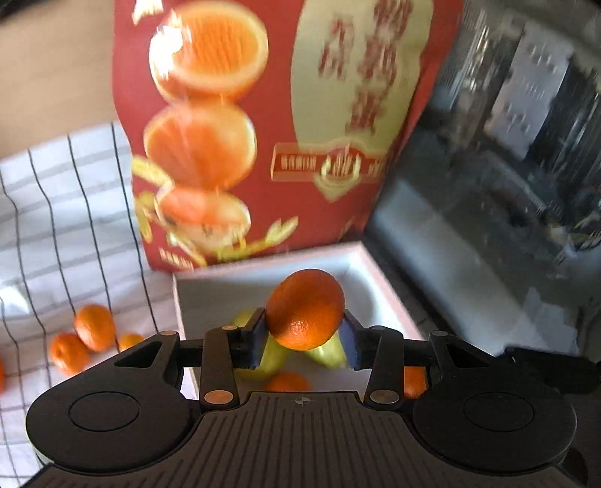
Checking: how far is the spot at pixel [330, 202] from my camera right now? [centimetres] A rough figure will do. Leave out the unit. 25
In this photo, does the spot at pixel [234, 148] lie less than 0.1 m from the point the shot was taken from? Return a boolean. False
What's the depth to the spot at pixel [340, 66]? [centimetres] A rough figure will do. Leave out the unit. 16
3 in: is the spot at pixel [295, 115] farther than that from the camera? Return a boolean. True
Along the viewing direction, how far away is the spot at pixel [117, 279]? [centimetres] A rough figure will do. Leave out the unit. 26
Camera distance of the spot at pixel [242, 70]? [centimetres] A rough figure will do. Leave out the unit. 15
